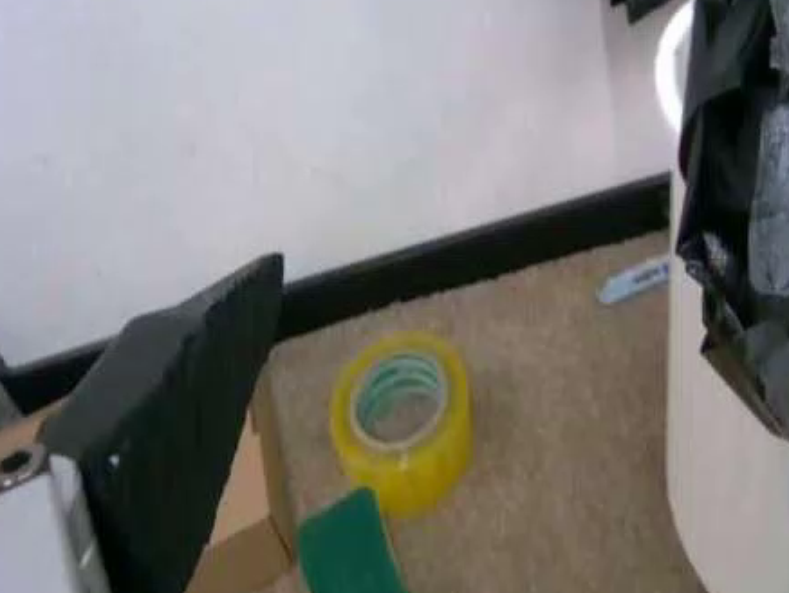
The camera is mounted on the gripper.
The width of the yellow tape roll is 11.8 cm.
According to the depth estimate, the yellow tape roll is 47.1 cm from the camera.
